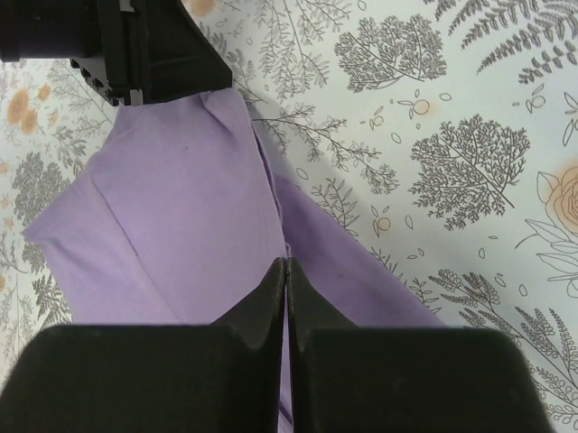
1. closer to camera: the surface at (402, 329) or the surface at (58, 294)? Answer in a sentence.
Between the surface at (402, 329) and the surface at (58, 294), the one that comes first in depth is the surface at (402, 329).
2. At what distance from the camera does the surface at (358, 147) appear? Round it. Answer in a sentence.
The estimated depth of the surface at (358, 147) from the camera is 22 cm.
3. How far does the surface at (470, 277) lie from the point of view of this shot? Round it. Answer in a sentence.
The distance between the camera and the surface at (470, 277) comes out to 18 cm.
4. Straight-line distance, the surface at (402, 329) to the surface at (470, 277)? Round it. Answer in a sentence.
The distance of the surface at (402, 329) from the surface at (470, 277) is about 17 cm.
